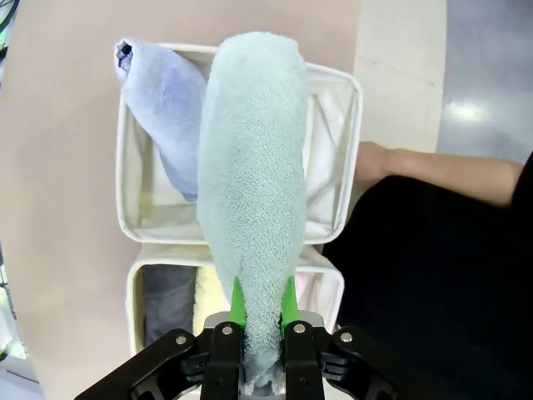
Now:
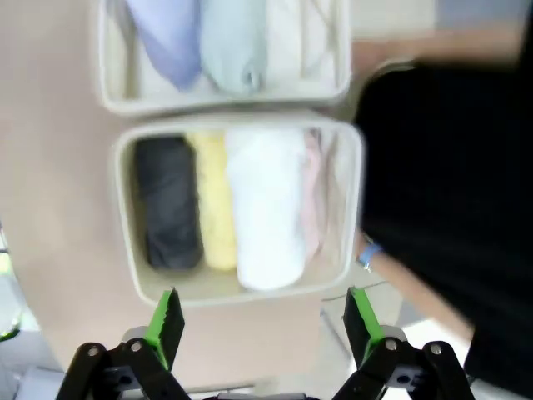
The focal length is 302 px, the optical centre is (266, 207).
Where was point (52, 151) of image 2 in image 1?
[61, 229]
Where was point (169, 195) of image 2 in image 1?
[169, 301]
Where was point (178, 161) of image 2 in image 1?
[180, 277]
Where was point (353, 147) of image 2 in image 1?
[335, 286]
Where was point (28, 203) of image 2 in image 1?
[34, 268]
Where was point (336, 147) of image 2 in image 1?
[322, 279]
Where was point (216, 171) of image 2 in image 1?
[212, 289]
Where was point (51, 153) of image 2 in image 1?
[60, 231]
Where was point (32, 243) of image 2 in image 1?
[34, 301]
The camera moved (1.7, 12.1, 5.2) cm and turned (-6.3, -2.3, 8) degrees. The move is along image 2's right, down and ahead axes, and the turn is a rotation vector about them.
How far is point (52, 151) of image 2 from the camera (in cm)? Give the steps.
Same point in image 1: (61, 229)
Lens distortion: too large to triangulate
Depth by eye ≈ 37.5 cm
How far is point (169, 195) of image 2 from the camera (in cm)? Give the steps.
Same point in image 1: (169, 301)
Lens distortion: too large to triangulate
Depth by eye ≈ 36.5 cm
